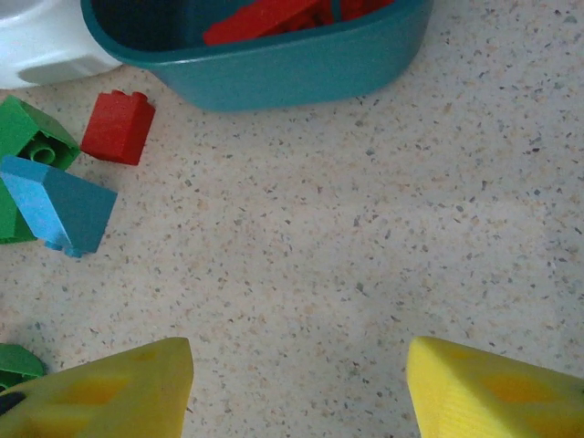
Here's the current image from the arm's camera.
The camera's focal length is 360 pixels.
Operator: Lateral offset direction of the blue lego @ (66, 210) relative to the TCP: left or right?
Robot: The blue lego @ (66, 210)? left.
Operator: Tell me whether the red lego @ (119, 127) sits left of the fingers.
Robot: Yes
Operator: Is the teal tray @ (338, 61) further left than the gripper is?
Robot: No
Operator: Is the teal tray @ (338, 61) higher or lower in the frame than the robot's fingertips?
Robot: In the frame, the teal tray @ (338, 61) appears higher than the robot's fingertips.
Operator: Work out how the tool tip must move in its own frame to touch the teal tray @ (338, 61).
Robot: Move 1.6 centimetres to the right, 6.7 centimetres up and 9.1 centimetres forward.
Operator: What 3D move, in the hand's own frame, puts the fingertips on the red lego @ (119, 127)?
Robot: Using the gripper's own axes, the move from the fingertips to the red lego @ (119, 127) is 10.4 centimetres to the left, 3.1 centimetres up and 14.2 centimetres forward.
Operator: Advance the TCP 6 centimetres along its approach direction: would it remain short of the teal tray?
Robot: Yes
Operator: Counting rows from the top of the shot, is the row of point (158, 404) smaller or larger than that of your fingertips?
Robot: The row number is larger for point (158, 404).
